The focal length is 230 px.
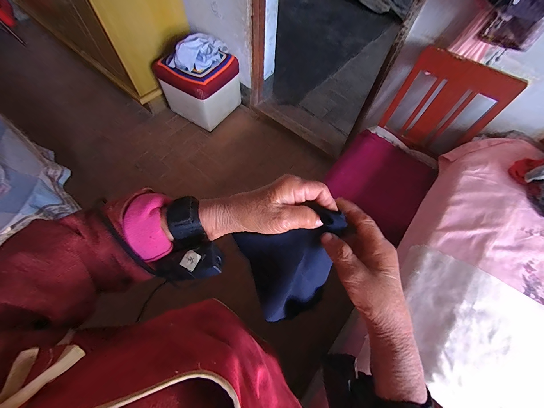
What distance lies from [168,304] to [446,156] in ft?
3.636

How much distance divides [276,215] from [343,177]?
0.872 meters

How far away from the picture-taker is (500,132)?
87.2 cm

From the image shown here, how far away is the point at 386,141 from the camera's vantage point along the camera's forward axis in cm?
105.1

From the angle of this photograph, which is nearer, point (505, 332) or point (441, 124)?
point (505, 332)

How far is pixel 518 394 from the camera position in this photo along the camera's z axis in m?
0.506

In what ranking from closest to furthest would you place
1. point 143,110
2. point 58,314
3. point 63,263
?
1. point 58,314
2. point 63,263
3. point 143,110

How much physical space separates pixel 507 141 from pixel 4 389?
1.323m

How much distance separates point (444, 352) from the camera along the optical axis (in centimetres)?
53.1

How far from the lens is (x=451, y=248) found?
2.187 ft

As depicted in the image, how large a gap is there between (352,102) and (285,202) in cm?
212.0

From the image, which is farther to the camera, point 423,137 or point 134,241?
point 423,137

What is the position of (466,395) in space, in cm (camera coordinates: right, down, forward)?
(42.4, 41.7, 49.8)

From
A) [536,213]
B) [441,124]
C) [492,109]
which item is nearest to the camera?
[536,213]

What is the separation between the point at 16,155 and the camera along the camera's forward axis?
1003 millimetres

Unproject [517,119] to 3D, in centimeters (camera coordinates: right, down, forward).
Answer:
(88.3, -30.3, 82.3)

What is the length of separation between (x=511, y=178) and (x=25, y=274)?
1212 millimetres

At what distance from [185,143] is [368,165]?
127.5cm

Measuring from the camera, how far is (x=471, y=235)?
68.5 cm

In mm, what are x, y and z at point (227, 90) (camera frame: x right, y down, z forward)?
(-304, -780, 1567)

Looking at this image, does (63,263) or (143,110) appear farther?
(143,110)

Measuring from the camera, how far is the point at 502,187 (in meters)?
0.774

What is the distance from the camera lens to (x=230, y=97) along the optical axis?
1635mm
